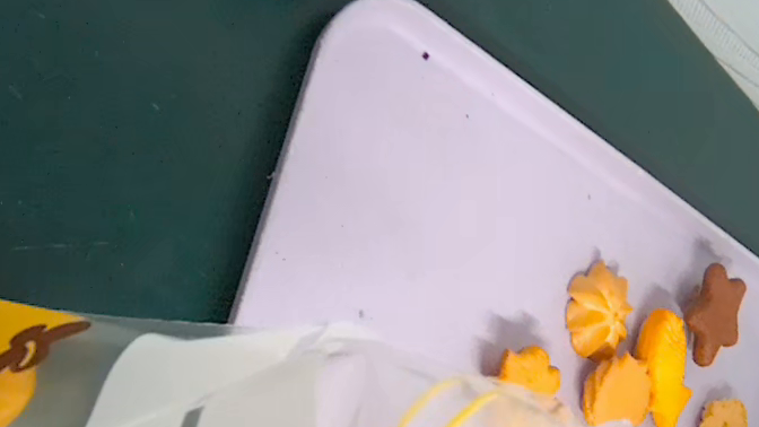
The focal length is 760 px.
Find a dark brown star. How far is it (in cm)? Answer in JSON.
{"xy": [714, 314], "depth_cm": 40.7}
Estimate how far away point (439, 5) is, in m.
0.305
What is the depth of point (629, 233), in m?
0.383
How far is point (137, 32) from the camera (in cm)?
23.6
